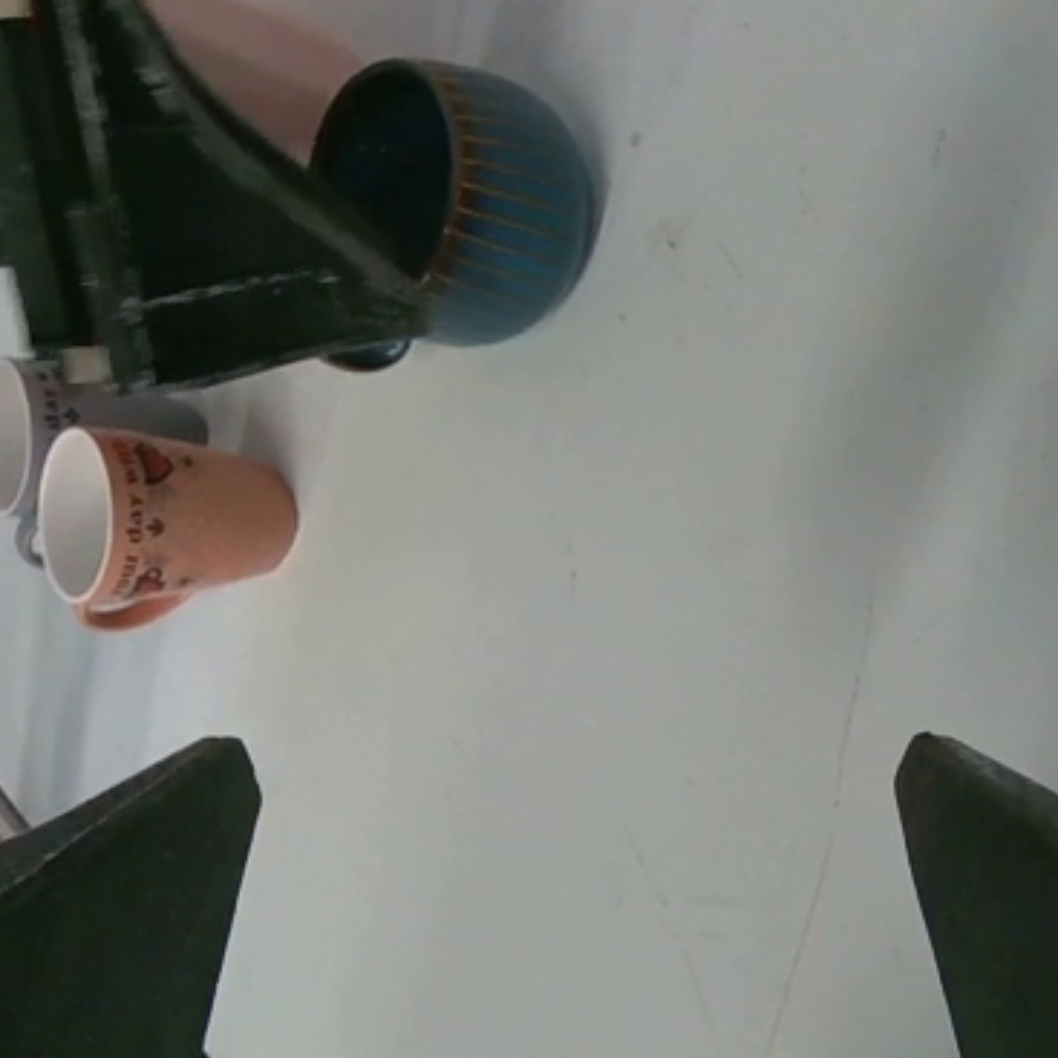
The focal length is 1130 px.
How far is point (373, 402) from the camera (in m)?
0.448
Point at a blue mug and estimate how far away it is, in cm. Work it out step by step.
Location: (459, 165)
Opposite edges: (380, 65), (552, 311)
Apparent size = √((552 - 380)² + (311 - 65)²) = 300 px
Actual size ≈ 8.9 cm
Distance from the camera = focal length · actual size / apparent size = 1130 · 8.9 / 300 = 33.5 cm
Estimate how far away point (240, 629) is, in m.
0.522
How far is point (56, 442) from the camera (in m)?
0.445
